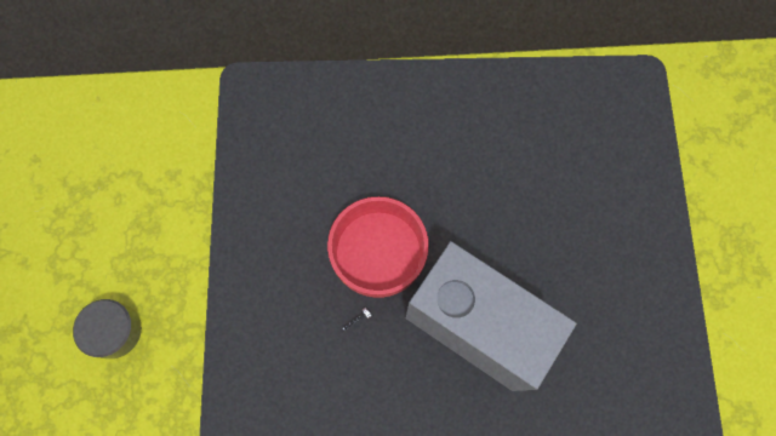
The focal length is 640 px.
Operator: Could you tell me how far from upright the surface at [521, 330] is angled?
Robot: 90°.
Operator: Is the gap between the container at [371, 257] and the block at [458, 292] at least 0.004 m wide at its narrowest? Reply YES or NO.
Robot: YES.
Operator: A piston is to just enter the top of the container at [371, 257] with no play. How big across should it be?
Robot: 0.061 m.
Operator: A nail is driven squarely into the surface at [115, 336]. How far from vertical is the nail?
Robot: 0°.
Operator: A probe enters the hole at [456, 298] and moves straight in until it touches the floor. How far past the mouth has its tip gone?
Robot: 0.008 m.
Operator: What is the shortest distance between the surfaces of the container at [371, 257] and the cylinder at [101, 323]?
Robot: 0.135 m.
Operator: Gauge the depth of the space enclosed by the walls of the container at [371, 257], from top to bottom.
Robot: 0.023 m.
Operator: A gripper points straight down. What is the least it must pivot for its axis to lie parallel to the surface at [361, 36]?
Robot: 0°.
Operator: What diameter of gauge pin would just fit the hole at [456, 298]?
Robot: 0.022 m.
